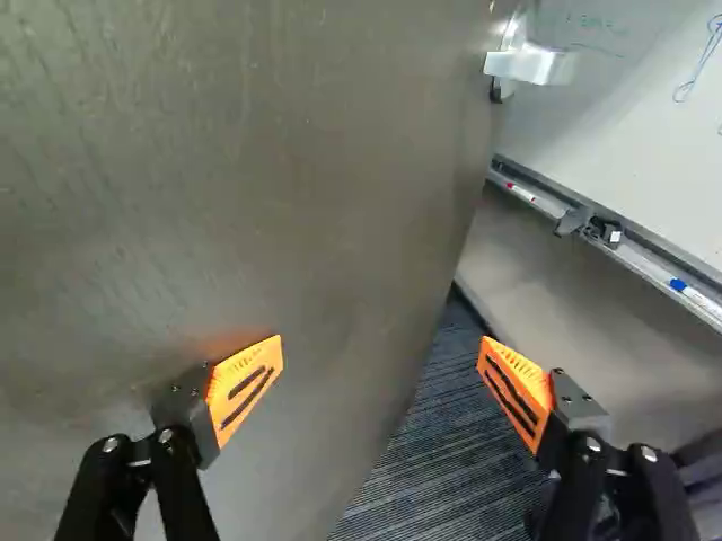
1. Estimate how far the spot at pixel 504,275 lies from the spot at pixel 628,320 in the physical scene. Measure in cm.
52
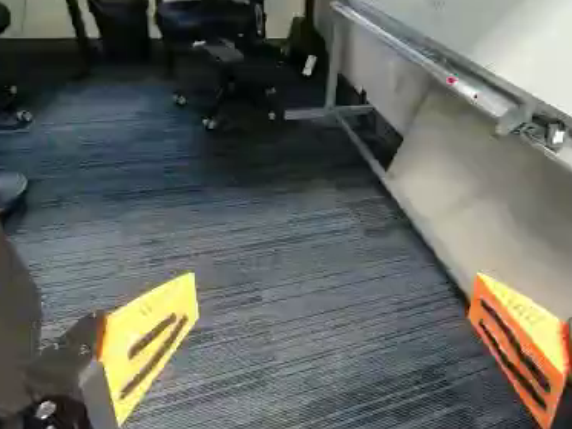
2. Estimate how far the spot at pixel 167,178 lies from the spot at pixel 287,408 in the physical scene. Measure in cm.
115
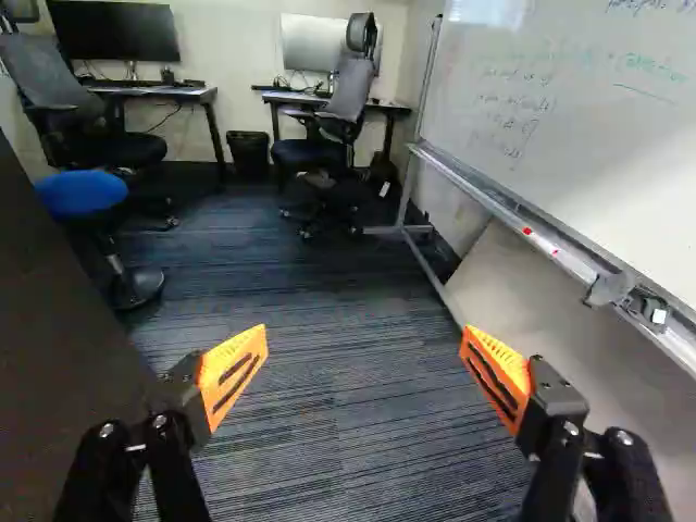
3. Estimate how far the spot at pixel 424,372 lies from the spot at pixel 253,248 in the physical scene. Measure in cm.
132
